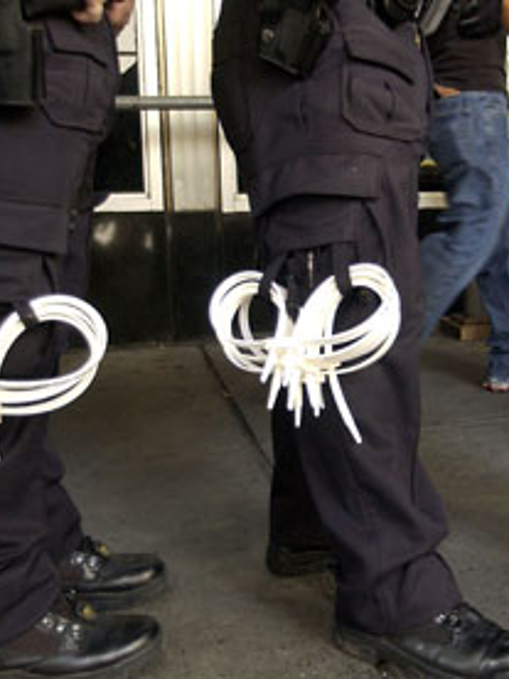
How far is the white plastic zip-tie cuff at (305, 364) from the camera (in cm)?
160.5
